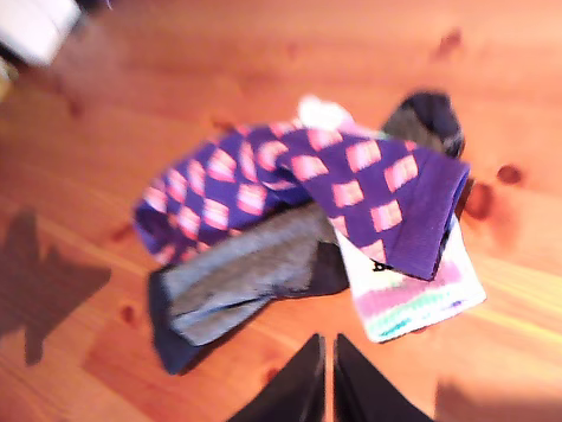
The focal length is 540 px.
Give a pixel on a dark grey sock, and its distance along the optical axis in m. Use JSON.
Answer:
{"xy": [243, 276], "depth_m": 0.366}

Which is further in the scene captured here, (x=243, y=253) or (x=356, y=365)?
(x=243, y=253)

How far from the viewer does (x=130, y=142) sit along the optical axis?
0.561m

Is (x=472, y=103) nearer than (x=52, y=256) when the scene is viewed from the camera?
Yes

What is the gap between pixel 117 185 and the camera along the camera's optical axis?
1.769 feet

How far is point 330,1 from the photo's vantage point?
499 millimetres

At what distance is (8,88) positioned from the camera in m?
0.771

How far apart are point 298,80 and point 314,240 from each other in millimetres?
170

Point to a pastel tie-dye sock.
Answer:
(413, 294)

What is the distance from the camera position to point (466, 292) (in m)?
0.299

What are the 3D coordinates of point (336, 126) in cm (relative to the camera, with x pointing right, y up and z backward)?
(4.1, 6.3, -39.8)

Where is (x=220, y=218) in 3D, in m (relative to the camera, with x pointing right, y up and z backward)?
(-0.042, -0.006, -0.383)

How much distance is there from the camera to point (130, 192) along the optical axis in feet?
1.718

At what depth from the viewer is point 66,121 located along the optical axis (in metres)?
0.649

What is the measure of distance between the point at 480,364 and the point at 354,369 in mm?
212

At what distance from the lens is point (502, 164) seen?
1.102 feet

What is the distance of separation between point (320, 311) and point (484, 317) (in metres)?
0.107

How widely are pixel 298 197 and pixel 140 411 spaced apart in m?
0.198

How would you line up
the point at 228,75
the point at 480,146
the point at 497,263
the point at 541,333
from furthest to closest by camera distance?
the point at 228,75, the point at 480,146, the point at 497,263, the point at 541,333
